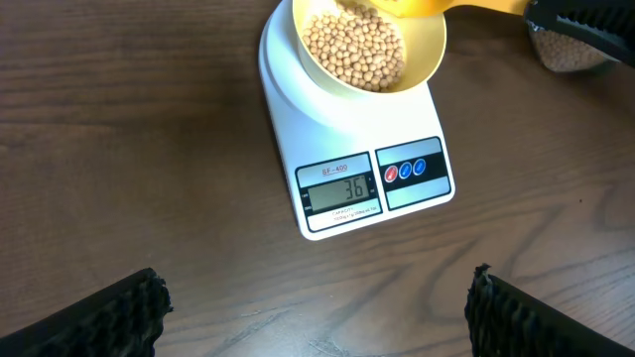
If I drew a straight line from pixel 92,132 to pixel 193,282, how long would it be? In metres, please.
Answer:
Pixel 92,132 and pixel 193,282 sit about 0.143 m from each other.
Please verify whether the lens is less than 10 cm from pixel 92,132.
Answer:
No
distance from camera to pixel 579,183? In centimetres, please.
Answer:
The range from the camera to pixel 579,183 is 35.5 cm.
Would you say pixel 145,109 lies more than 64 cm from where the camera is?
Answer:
No
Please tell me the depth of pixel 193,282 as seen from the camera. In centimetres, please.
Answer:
Along the camera's viewing axis, pixel 193,282 is 25.1 cm out.
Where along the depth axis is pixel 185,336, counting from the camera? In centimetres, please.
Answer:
Looking through the camera, pixel 185,336 is about 24.3 cm away.
